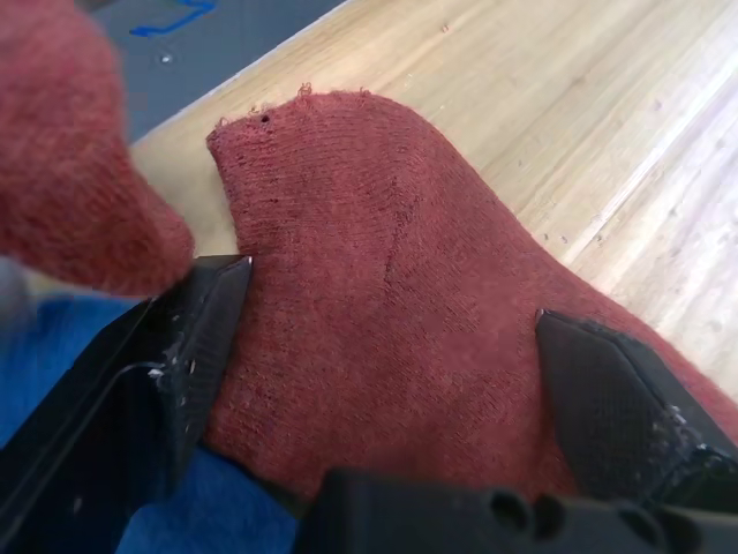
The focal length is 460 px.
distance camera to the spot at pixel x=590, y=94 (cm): 15.6
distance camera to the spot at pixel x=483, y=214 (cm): 12.0
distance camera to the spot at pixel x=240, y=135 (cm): 10.7
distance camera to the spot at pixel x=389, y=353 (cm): 9.8
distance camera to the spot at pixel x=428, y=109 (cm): 15.3
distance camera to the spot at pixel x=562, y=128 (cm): 15.0
